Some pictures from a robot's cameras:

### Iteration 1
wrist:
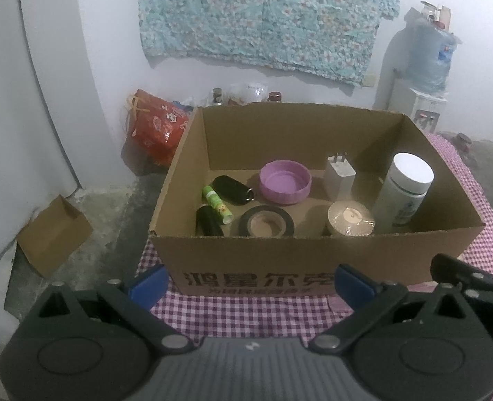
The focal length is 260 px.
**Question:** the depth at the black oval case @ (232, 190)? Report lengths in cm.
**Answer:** Approx. 44.6 centimetres

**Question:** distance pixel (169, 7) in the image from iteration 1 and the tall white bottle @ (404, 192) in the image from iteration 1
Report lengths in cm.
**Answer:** Approx. 144.3 centimetres

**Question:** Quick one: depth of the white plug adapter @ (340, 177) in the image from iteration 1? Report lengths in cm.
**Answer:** Approx. 41.0 centimetres


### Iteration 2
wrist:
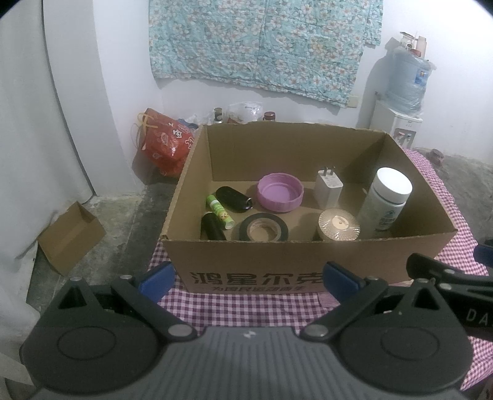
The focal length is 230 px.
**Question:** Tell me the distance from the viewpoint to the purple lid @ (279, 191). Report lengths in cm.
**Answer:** Approx. 46.4 centimetres

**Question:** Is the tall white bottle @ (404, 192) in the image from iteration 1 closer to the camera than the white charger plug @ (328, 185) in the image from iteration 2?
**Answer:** Yes

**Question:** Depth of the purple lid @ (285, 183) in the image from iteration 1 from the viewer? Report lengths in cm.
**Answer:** Approx. 46.0 centimetres

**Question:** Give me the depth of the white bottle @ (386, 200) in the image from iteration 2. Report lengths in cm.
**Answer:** Approx. 30.6 centimetres

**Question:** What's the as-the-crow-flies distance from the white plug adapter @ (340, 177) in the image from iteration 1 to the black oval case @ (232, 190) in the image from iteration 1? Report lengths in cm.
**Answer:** Approx. 18.6 centimetres

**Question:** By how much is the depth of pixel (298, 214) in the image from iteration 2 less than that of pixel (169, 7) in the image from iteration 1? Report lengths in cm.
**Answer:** 63.2 centimetres

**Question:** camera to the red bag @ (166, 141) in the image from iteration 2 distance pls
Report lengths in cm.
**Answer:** Approx. 100.1 centimetres

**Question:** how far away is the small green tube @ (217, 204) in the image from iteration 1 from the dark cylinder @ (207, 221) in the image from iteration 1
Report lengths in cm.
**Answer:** Approx. 4.0 centimetres

